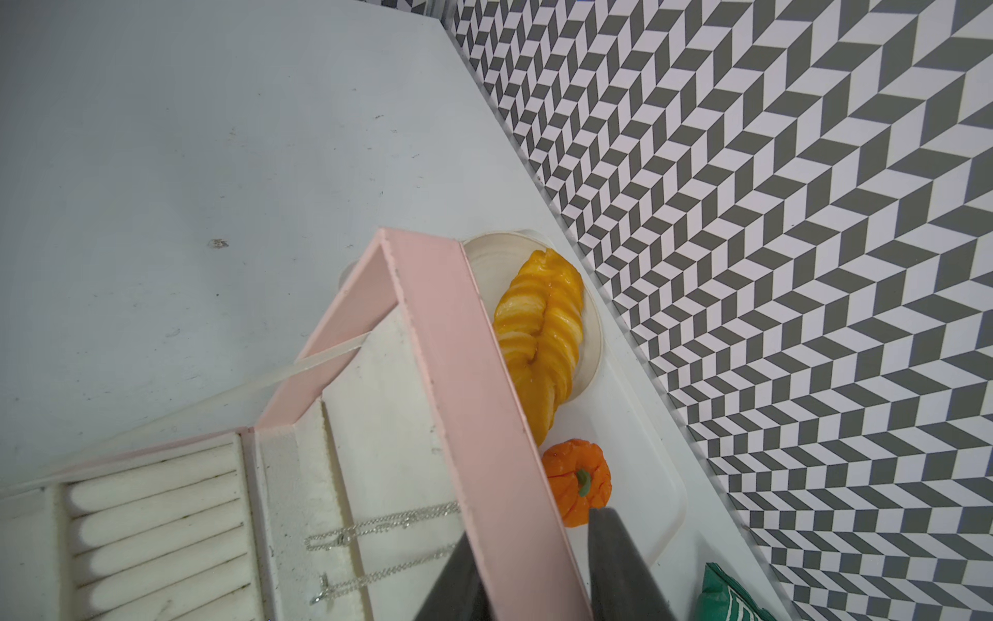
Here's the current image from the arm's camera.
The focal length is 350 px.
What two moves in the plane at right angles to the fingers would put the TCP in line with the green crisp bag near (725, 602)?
Translate 0.217m to the right and 0.330m down.

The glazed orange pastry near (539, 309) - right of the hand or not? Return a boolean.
true

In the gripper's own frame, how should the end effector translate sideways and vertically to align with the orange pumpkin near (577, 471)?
Move 0.051m to the right and 0.178m down.

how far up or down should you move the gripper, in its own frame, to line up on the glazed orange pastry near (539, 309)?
The gripper should go 0.064m down.

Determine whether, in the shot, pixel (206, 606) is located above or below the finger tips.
Pixel (206, 606) appears below the finger tips in the shot.

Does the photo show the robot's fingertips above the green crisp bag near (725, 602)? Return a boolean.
True.

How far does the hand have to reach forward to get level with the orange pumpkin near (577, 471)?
Looks like 0.177m.

